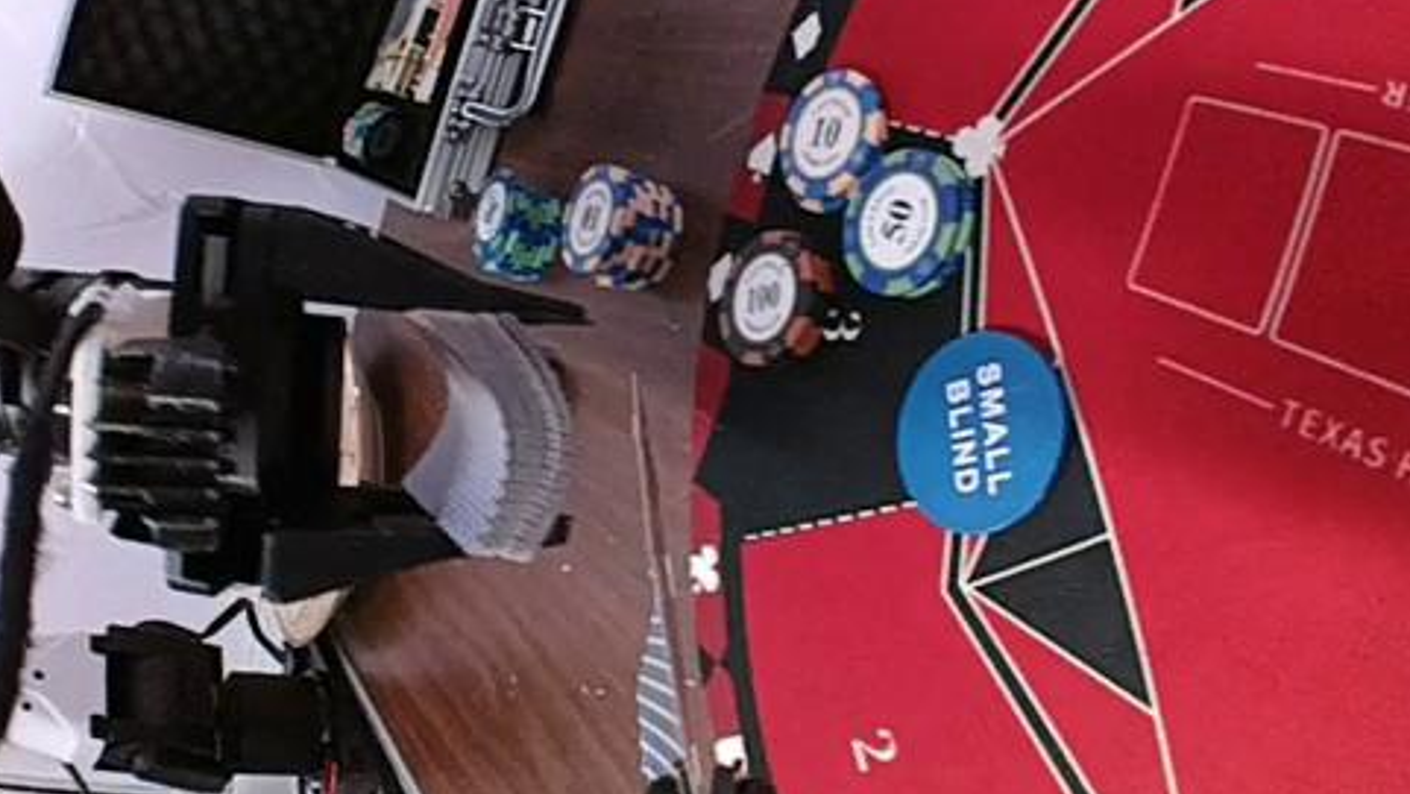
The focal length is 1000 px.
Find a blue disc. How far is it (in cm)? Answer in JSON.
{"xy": [986, 408], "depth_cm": 22.7}
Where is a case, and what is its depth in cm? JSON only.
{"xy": [250, 1], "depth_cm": 59.6}
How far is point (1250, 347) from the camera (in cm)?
18.1
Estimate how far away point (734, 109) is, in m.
0.34
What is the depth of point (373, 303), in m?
0.23
